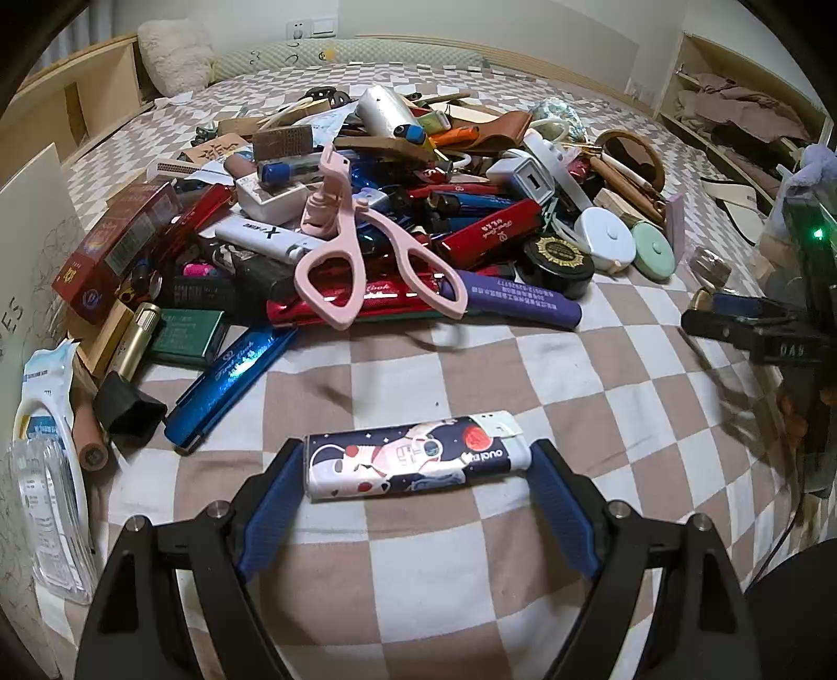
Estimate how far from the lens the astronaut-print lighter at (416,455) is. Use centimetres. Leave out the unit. 10.6
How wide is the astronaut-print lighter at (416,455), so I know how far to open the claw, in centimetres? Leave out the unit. 2.5
